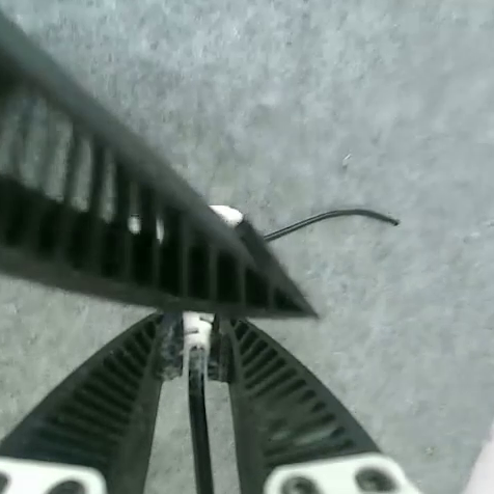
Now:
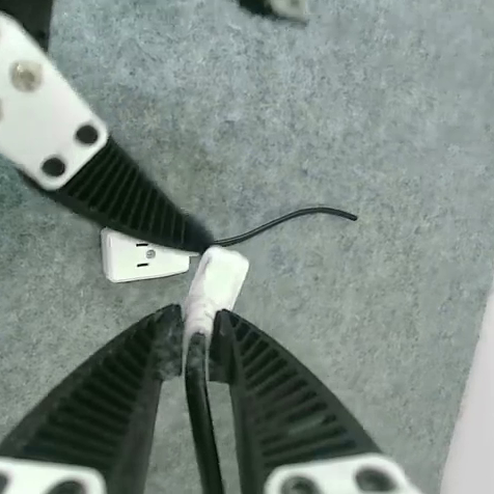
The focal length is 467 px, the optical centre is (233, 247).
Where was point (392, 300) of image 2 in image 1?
[429, 313]
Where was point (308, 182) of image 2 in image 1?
[347, 179]
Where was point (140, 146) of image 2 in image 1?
[159, 130]
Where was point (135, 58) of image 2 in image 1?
[159, 28]
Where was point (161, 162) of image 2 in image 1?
[182, 148]
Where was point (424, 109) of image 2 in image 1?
[492, 98]
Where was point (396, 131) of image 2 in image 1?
[456, 123]
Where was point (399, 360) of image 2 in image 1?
[429, 377]
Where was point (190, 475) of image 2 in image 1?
[189, 484]
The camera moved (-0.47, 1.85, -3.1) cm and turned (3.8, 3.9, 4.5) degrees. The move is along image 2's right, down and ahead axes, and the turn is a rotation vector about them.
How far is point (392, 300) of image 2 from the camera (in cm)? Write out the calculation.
Same point in image 1: (429, 313)
Lens distortion: small
With the camera's turn undone = (429, 313) rotated by (-3.8, -3.9, -4.5) degrees = (400, 329)
Shift in y = 329 - 300 = 29 px
Pixels from centre = 329 - 247 = 82 px
Depth = (focal length · move down - pixels from centre · move ahead) / shift = (467 · 1.85 - 82 · (-3.1)) / 29 = (863.95 - (-254.2)) / 29 = 1118.15 / 29 = 38.6 cm
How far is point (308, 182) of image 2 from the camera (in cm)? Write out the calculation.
Same point in image 1: (347, 179)
Lens distortion: small
With the camera's turn undone = (347, 179) rotated by (-3.8, -3.9, -4.5) degrees = (309, 204)
Shift in y = 204 - 182 = 22 px
Pixels from centre = 204 - 247 = -43 px
Depth = (focal length · move down - pixels from centre · move ahead) / shift = (467 · 1.85 - (-43) · (-3.1)) / 22 = (863.95 - 133.3) / 22 = 730.65 / 22 = 33.2 cm
